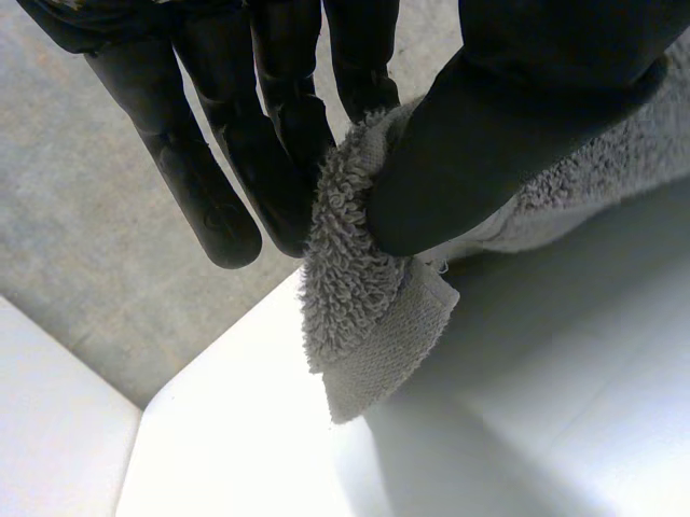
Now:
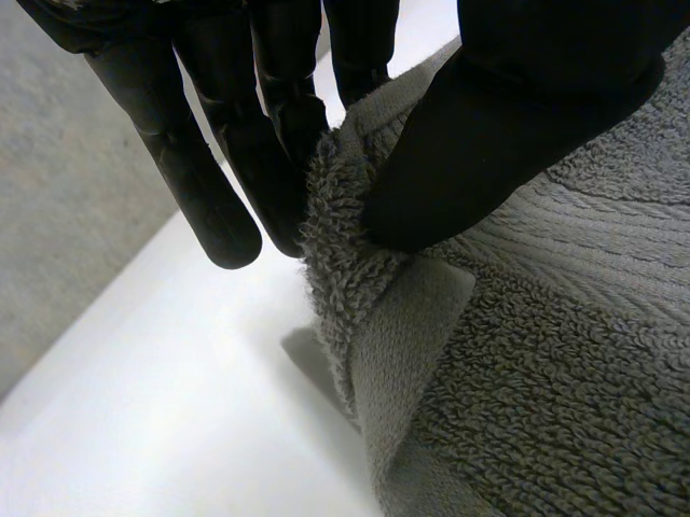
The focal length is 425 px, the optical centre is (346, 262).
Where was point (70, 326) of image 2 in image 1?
[208, 346]
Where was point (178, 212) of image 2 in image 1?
[298, 269]
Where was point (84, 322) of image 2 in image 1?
[219, 345]
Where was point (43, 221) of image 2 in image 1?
[205, 265]
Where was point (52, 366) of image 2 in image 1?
[192, 375]
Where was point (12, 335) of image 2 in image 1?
[169, 346]
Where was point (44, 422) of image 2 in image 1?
[185, 416]
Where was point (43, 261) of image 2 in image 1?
[199, 294]
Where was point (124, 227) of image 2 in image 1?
[258, 276]
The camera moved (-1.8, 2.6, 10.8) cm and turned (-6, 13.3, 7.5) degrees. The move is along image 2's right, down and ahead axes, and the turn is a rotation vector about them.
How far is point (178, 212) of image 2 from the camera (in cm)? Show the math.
Same point in image 1: (298, 269)
Lens distortion: small
Corrected for the turn = (298, 269) rotated by (6, -13.3, -7.5) degrees = (192, 237)
Shift in y = 237 - 212 = 25 px
Pixels from centre = 237 - 262 = -25 px
Depth = (focal length × move down - pixels from centre × move ahead) / shift = (425 × 2.6 - (-25) × 10.8) / 25 = (1105 - (-270)) / 25 = 1375 / 25 = 55.0 cm
